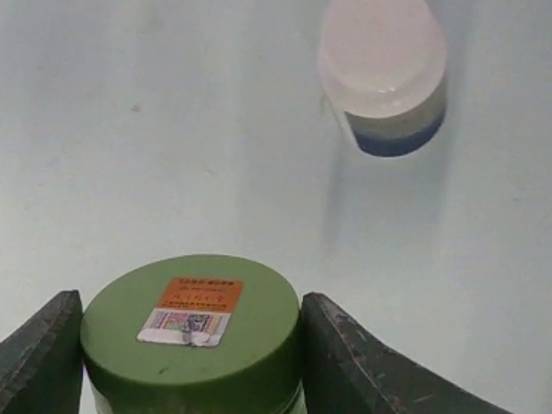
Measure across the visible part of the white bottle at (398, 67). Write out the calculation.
Physical size ≈ 4.7 cm
Opposite edges: (319, 67), (445, 67)
Size in pixels = 445 - 319 = 126 px
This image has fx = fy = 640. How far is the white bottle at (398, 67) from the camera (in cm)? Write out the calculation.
Distance from the camera = focal length * physical size / size in pixels = 640 * 4.7 / 126 = 23.9 cm
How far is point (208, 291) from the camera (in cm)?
14.4
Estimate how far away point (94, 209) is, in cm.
35.9
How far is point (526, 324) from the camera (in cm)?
27.4
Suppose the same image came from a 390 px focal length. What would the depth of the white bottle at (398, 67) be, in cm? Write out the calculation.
Distance from the camera = focal length * physical size / size in pixels = 390 * 4.7 / 126 = 14.5 cm
